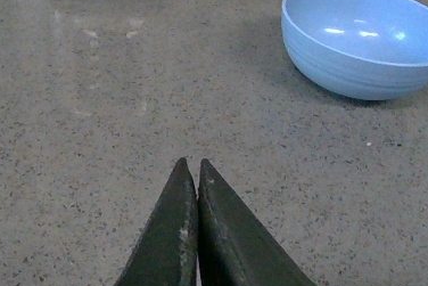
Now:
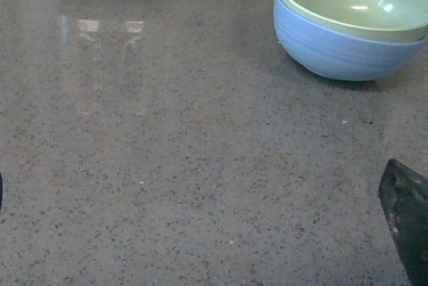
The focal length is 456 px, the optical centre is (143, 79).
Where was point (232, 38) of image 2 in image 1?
[242, 40]
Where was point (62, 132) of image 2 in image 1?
[50, 157]
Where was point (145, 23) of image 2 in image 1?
[145, 22]
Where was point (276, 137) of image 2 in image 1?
[293, 163]
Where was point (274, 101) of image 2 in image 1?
[290, 119]
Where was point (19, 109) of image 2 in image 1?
[4, 128]
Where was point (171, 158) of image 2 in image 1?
hidden
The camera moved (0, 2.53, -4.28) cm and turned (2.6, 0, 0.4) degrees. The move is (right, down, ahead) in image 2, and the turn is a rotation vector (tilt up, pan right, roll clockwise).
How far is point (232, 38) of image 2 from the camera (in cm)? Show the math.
Same point in image 1: (242, 40)
Lens distortion: small
Without the rotation = (242, 40) rotated by (-2.6, 0, -0.4) degrees = (242, 60)
Parallax in y = 60 - 38 = 22 px
Pixels from centre = 60 - 79 = -19 px
Depth = (focal length · move down - pixels from centre · move ahead) / parallax = (456 · 2.53 - (-19) · (-4.28)) / 22 = (1153.68 - 81.32) / 22 = 1072.36 / 22 = 48.7 cm
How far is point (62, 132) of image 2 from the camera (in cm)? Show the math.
Same point in image 1: (50, 157)
Lens distortion: small
Without the rotation = (50, 157) rotated by (-2.6, 0, -0.4) degrees = (50, 179)
Parallax in y = 179 - 132 = 47 px
Pixels from centre = 179 - 79 = 100 px
Depth = (focal length · move down - pixels from centre · move ahead) / parallax = (456 · 2.53 - 100 · (-4.28)) / 47 = (1153.68 - (-428)) / 47 = 1581.68 / 47 = 33.7 cm
